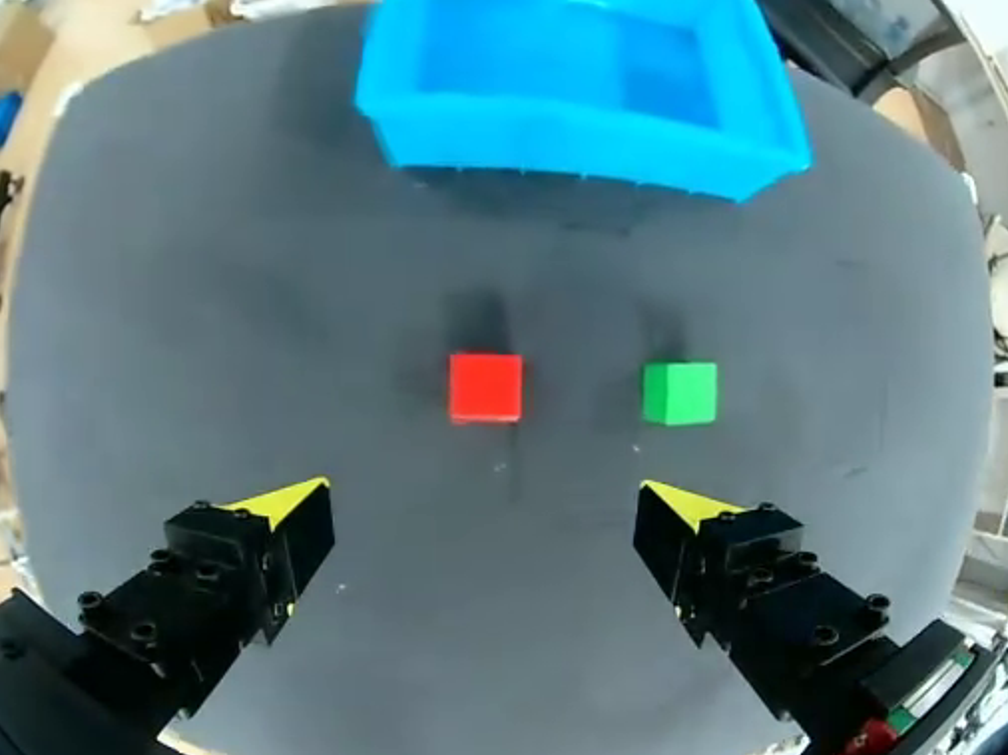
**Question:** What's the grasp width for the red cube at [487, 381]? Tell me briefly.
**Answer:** Edge to edge, the red cube at [487, 381] spans 31 millimeters.

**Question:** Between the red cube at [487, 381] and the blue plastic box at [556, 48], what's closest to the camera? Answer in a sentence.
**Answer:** Of the two, the red cube at [487, 381] and the blue plastic box at [556, 48], the one nearest the camera is the red cube.

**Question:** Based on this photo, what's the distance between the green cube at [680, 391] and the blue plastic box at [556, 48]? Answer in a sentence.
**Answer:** A straight line from the green cube at [680, 391] to the blue plastic box at [556, 48] would be 227 millimeters long.

